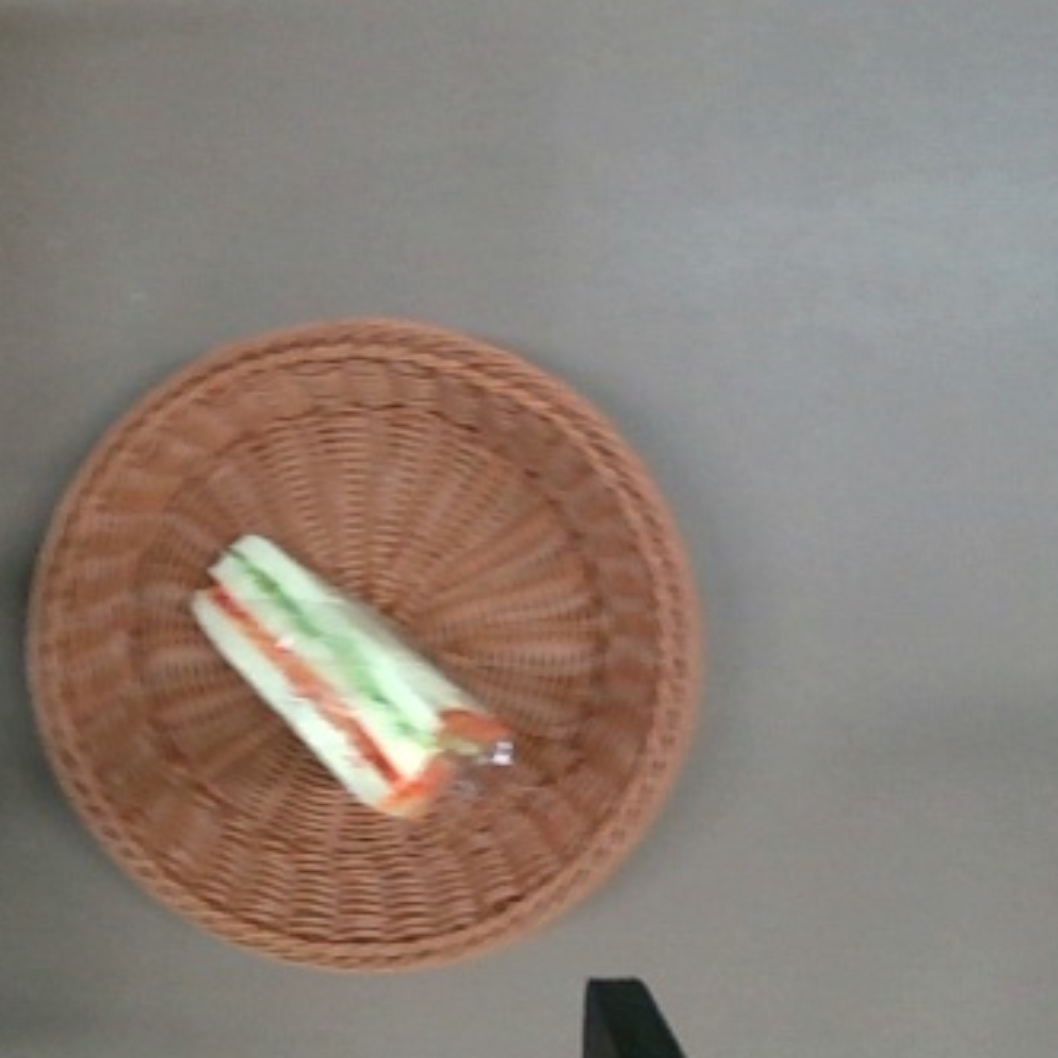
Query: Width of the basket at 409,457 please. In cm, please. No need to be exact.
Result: 29 centimetres
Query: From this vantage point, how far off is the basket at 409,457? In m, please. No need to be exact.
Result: 0.57 metres
